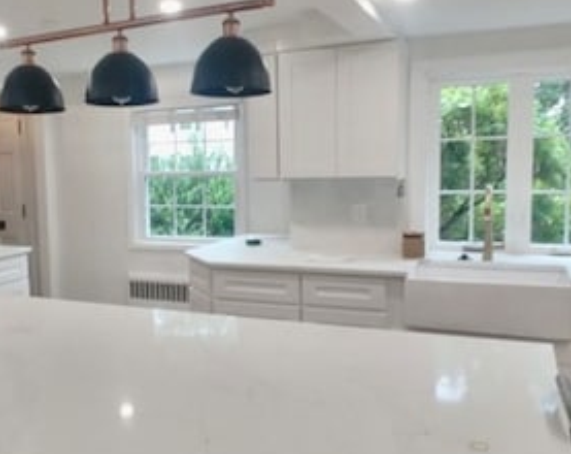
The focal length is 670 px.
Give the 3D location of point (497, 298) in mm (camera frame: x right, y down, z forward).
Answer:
(947, 337, 3400)

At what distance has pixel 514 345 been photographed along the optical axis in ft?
6.79

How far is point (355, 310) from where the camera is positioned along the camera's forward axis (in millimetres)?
3618

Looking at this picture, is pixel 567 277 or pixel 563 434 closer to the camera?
pixel 563 434

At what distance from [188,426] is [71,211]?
4.23 metres

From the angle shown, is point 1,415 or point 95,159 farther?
point 95,159

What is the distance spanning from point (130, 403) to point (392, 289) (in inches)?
90.4

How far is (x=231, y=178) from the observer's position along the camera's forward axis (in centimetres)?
493

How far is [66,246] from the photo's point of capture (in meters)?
5.31

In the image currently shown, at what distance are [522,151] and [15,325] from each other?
3033 mm

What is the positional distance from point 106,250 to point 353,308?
7.78ft

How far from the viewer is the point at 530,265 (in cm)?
372

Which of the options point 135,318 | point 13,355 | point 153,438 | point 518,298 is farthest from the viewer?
point 518,298

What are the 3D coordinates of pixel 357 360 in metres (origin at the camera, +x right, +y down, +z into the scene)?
(0.18, 0.36, 1.87)

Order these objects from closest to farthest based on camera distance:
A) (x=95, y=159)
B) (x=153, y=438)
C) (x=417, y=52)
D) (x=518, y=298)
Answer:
(x=153, y=438), (x=518, y=298), (x=417, y=52), (x=95, y=159)

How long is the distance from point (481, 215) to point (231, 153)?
1720 mm

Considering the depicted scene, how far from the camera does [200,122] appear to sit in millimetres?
4961

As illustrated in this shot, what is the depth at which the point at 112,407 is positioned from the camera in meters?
1.44

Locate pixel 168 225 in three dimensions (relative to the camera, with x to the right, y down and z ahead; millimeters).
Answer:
(-917, -6, 5125)

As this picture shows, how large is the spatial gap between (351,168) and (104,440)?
110 inches

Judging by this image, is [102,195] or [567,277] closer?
[567,277]

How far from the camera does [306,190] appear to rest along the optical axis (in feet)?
13.8

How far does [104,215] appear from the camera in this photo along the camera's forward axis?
204 inches
